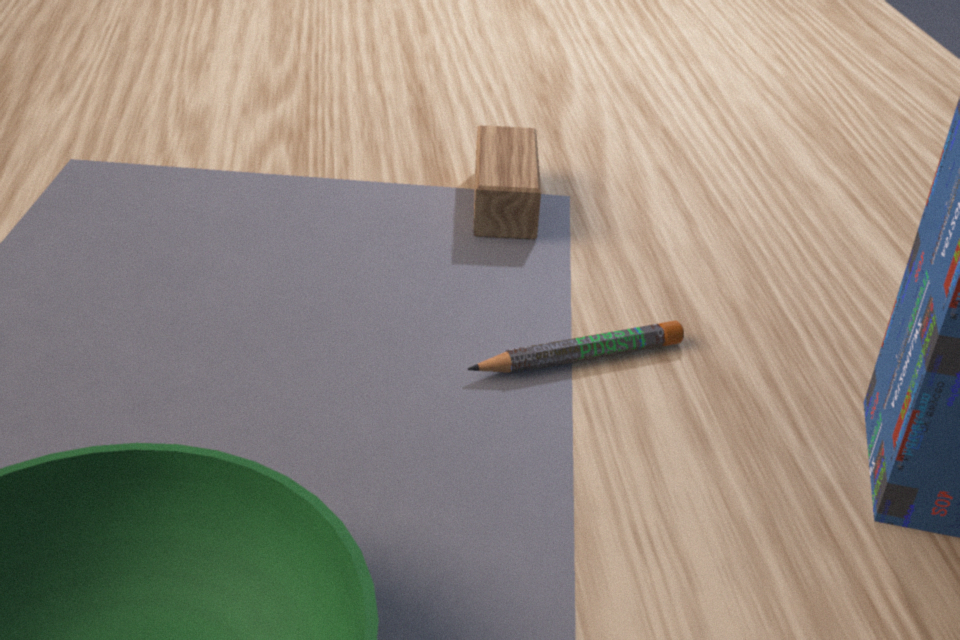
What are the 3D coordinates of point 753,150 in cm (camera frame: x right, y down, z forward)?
(14.8, -9.2, 59.9)

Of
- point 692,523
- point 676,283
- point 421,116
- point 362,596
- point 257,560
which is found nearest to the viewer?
point 362,596

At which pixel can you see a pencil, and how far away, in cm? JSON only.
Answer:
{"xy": [583, 348], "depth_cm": 42.5}

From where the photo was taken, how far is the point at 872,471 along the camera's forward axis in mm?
380

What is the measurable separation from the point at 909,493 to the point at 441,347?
177mm

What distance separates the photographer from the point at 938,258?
1.111 ft

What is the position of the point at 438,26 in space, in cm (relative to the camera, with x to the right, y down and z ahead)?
(-2.7, -19.4, 73.4)

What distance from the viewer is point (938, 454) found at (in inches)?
13.56

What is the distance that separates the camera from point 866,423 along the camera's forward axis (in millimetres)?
405

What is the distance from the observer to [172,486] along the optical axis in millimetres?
322

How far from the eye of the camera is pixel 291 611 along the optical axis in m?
0.30

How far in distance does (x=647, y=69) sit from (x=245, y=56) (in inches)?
9.74

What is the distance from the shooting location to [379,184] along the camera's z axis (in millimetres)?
544

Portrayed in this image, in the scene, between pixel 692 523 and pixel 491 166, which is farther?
pixel 491 166

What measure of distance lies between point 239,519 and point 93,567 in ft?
0.14

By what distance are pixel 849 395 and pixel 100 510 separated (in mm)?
271

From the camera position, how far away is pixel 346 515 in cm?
35.5

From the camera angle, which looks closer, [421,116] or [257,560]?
[257,560]
